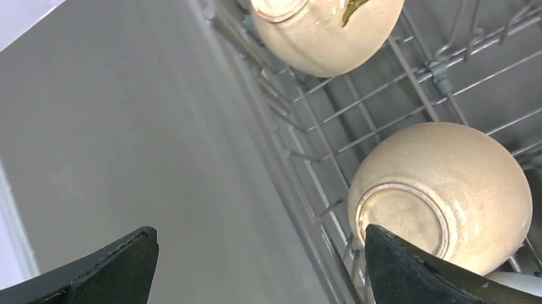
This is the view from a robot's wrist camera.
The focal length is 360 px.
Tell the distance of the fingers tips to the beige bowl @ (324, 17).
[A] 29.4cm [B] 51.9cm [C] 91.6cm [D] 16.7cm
D

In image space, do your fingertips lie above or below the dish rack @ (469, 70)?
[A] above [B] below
B

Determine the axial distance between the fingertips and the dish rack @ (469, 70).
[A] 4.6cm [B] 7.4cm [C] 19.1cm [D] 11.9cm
C

